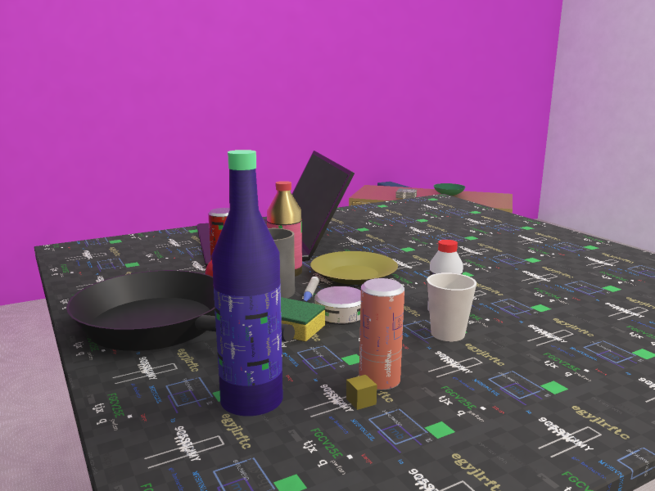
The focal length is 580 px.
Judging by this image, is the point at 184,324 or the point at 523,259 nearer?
the point at 184,324

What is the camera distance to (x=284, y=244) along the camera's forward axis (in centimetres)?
98.3

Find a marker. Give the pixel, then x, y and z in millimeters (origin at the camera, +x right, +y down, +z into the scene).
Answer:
(310, 289), at (-29, 77, 1016)

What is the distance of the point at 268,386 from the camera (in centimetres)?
67.2

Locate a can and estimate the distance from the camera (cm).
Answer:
(340, 304), 90.2 cm

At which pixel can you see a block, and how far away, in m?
(361, 392), 0.683 m

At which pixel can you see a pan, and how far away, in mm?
(148, 309), 956 mm

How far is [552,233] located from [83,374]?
1.104 metres

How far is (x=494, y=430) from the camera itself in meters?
0.649

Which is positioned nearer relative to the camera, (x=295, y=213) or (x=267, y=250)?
(x=267, y=250)

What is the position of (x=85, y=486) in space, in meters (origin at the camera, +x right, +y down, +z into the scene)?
(-0.696, 0.694, 1.668)

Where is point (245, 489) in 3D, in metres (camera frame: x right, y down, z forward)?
(-0.079, 0.235, 0.557)

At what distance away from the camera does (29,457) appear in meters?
1.789

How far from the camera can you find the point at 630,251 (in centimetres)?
127.8

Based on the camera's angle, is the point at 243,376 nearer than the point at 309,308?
Yes

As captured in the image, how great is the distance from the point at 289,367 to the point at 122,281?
378 millimetres

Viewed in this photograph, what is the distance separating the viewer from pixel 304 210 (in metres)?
1.342

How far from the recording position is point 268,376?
0.669m

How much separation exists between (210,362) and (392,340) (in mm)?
261

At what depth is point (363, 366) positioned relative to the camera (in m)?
0.724

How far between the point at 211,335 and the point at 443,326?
34.6 cm
